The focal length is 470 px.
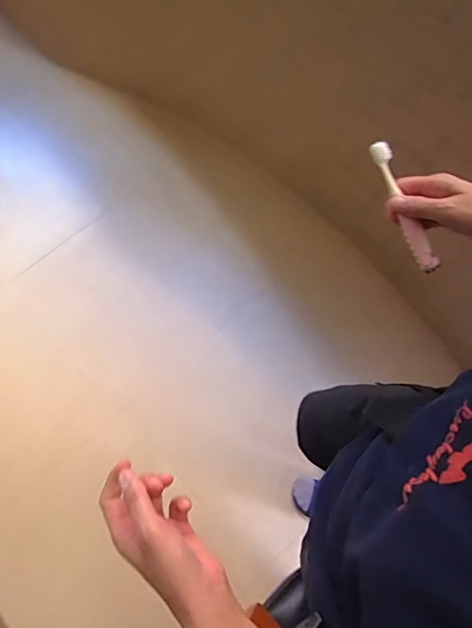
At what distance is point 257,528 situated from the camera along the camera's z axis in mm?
1268

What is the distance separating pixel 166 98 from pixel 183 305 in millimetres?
746

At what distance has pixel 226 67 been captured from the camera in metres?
1.385

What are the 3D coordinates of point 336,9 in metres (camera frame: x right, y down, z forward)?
(0.213, -0.650, 1.007)

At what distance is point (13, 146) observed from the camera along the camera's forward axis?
1.627 metres

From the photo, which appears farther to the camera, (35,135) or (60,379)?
(35,135)

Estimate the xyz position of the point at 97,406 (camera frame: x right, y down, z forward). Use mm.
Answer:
(-405, 272, 1381)

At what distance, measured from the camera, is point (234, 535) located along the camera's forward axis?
125.5cm

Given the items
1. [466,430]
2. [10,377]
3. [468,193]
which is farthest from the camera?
[10,377]

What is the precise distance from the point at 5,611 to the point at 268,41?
1618 mm

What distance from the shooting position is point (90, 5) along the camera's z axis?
1435 mm

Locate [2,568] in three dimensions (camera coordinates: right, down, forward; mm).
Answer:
(-623, 679, 1260)

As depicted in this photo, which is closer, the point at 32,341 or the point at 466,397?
the point at 466,397

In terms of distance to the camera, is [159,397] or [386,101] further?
[159,397]

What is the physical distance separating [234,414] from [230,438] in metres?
0.076

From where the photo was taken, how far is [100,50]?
1580 millimetres

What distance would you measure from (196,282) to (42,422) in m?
0.638

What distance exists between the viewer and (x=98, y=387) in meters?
1.402

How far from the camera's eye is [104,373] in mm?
1424

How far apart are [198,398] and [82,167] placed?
0.871 metres

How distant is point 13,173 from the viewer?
5.285ft

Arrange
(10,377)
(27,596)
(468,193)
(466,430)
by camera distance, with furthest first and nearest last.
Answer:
(10,377) → (27,596) → (468,193) → (466,430)

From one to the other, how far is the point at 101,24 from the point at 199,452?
1343 millimetres
